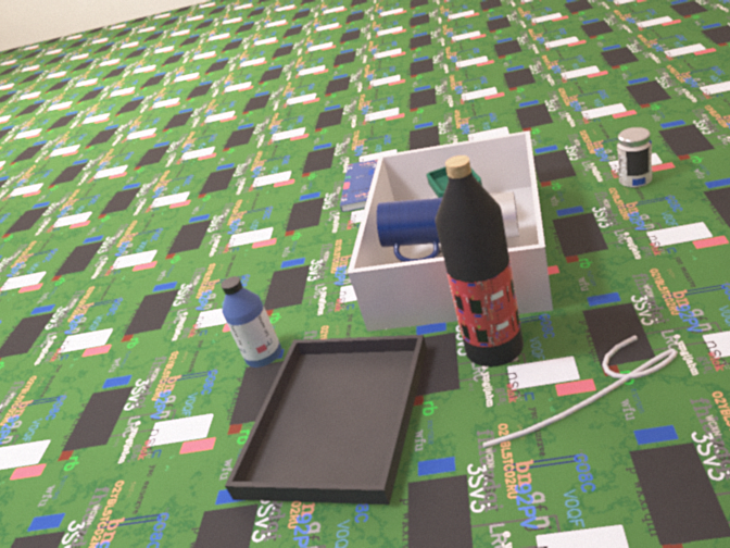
Question: Distance of the mug seen at column 408, row 225 from the lens? Reply in plain English.
Answer: The mug seen at column 408, row 225 sits 111.8 centimeters from the camera.

Question: Distance of the bottle seen at column 478, row 268 from the lens? Reply in plain English.
Answer: The bottle seen at column 478, row 268 sits 86.8 centimeters from the camera.

Question: Distance of the jar seen at column 634, row 158 from the lens? Reply in plain English.
Answer: The jar seen at column 634, row 158 sits 120.9 centimeters from the camera.

Question: Distance of point column 222, row 370 from the lens? Reply in plain English.
Answer: Point column 222, row 370 sits 112.7 centimeters from the camera.

Question: Distance of point column 303, row 97 from the lens? Reply in plain English.
Answer: Point column 303, row 97 sits 215.3 centimeters from the camera.

Question: Distance of point column 324, row 386 from the lens? Reply in plain English.
Answer: Point column 324, row 386 sits 102.5 centimeters from the camera.

Question: Does point column 322, row 81 or point column 260, row 448 sit farther from the camera? Reply in plain English.
Answer: Looking at point column 322, row 81 and point column 260, row 448, the one further back is point column 322, row 81.

Question: Give the depth of point column 179, row 320 relative to the camera. Reply in plain English.
Answer: The depth at point column 179, row 320 is 128.3 centimeters.

